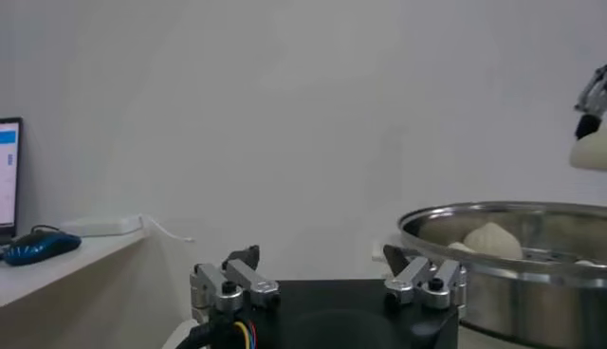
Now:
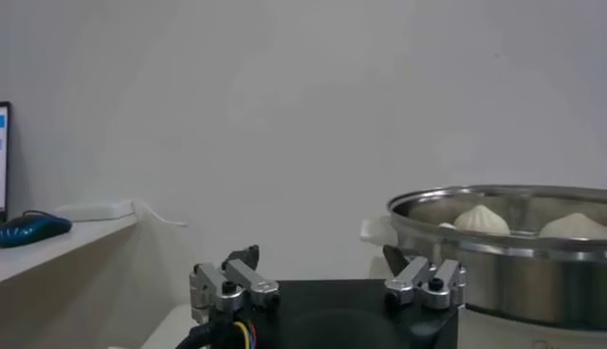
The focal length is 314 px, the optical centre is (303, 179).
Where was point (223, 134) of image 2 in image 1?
[231, 148]
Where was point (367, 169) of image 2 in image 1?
[374, 183]
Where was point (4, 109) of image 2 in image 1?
[15, 125]
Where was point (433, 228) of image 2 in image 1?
[446, 250]
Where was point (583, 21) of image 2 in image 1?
[590, 35]
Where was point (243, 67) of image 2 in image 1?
[250, 83]
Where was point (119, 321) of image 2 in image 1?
[126, 336]
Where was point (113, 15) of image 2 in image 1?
[123, 33]
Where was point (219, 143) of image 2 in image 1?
[227, 158]
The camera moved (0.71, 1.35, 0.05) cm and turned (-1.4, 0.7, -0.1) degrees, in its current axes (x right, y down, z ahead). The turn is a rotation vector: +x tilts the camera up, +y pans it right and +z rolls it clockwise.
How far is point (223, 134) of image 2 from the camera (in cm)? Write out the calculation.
In image 1: (231, 148)
Lens distortion: small
With the camera's turn undone = (231, 148) rotated by (1.4, -0.7, 0.1) degrees = (227, 140)
Shift in y = 140 − 134 = 6 px, too small to triangulate
Estimated depth ≈ 62.4 cm
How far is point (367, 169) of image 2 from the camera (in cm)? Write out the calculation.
In image 1: (374, 183)
Lens distortion: small
With the camera's turn undone = (374, 183) rotated by (1.4, -0.7, 0.1) degrees = (370, 175)
Shift in y = 175 − 169 = 6 px, too small to triangulate
Estimated depth ≈ 63.4 cm
